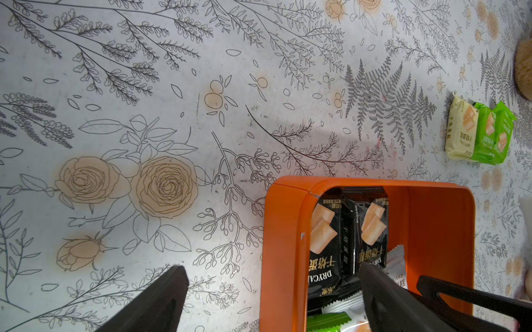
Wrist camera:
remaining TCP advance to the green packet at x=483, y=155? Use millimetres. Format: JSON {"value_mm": 180}
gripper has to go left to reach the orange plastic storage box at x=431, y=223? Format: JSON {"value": false}
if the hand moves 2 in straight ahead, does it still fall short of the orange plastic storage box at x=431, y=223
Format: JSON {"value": true}
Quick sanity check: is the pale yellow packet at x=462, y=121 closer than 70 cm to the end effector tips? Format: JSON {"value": true}
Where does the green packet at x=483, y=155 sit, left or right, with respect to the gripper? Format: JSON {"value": "right"}
